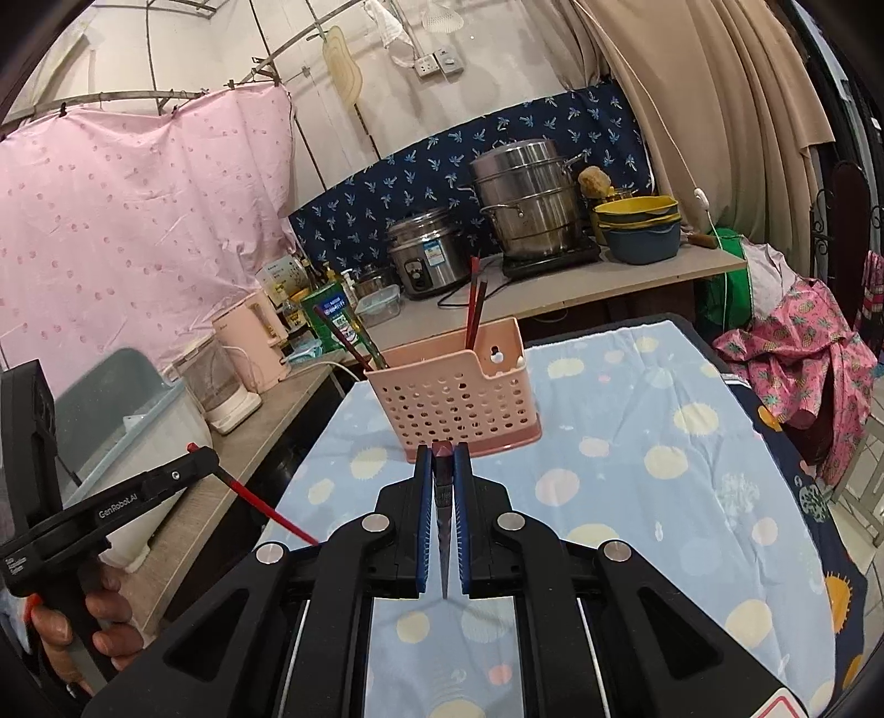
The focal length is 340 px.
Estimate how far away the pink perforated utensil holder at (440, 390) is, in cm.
41.7
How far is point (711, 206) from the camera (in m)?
0.806
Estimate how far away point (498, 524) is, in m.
0.075
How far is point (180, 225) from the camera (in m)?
0.766
